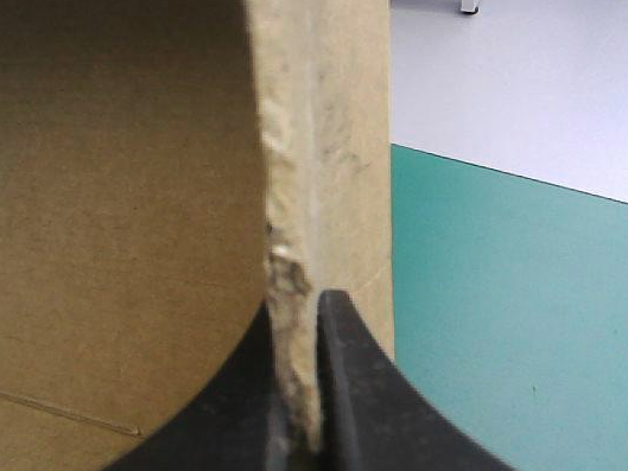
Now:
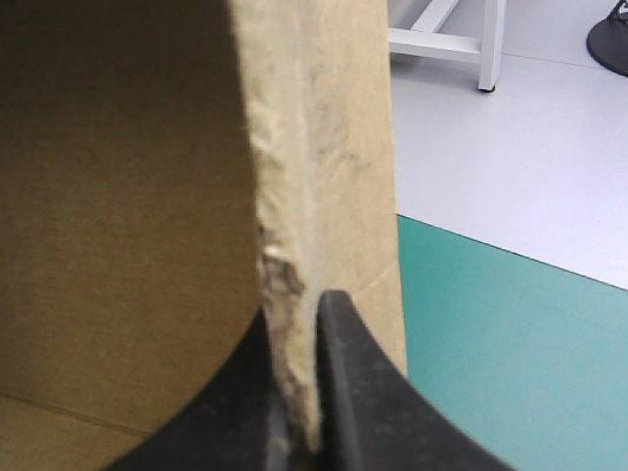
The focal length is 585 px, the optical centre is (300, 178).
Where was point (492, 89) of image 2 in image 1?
[474, 11]
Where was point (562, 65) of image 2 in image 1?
out of view
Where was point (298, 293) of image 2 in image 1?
moved
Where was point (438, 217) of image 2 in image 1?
[424, 144]
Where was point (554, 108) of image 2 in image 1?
[538, 26]
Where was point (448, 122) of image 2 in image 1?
[431, 48]
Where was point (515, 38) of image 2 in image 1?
out of view
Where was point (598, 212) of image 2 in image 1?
[583, 128]
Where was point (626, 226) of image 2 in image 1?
[610, 139]
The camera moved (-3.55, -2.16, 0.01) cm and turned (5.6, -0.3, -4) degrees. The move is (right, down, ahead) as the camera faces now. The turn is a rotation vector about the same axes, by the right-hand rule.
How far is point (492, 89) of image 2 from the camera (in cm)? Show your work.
Same point in image 1: (474, 11)
Lens distortion: small
Corrected for the turn = (474, 11) rotated by (-5.6, 0.3, 4) degrees = (483, 83)
Disparity in x = 483 - 492 = -9 px, too small to triangulate
Depth by eye: about 231.5 cm
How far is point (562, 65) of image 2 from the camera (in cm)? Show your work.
Same point in image 1: out of view, so can't triangulate
Depth by eye: about 235.3 cm
